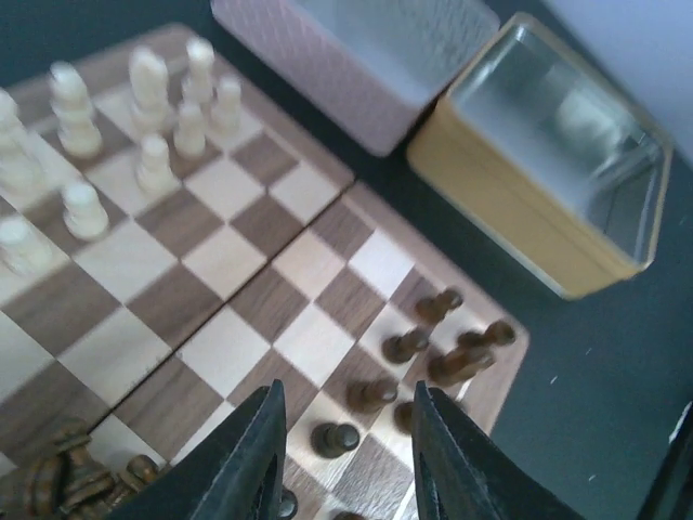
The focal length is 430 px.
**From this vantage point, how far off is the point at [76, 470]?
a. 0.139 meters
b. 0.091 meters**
a. 0.139 meters

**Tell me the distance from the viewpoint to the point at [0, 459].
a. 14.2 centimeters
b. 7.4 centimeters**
a. 14.2 centimeters

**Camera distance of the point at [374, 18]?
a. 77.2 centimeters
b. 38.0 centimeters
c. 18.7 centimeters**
b. 38.0 centimeters

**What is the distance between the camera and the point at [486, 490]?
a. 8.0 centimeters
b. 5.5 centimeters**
b. 5.5 centimeters

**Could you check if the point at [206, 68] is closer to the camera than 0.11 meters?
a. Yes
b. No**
b. No

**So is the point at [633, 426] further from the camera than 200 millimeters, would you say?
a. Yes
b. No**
a. Yes

